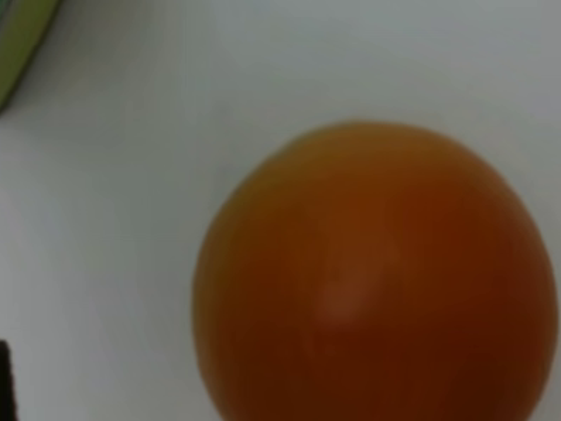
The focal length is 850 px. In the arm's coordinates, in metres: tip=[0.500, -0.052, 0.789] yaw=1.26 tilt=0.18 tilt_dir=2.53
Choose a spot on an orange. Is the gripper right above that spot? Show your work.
Orange: pixel (378, 314)
Where the gripper would land: (274, 246)
Error right in the image ≈ 0.015 m
Error up in the image ≈ 0.002 m
Image right, in the arm's axes = (cos(yaw), sin(yaw)) = (cos(1.26), sin(1.26)) = (0.306, 0.952)
Image up, in the arm's axes = (-sin(yaw), cos(yaw)) = (-0.952, 0.306)
Move = error right × image right + error up × image up = 0.015 × (0.306, 0.952) + 0.002 × (-0.952, 0.306) = (0.003, 0.015) m
Target = tip + move = (0.500, -0.052) + (0.003, 0.015) = (0.503, -0.037) m
Length of the move = √(0.003² + 0.015²) = 0.015 m
Lined up (within 0.02 m)? 0.015 < 0.02, so yes
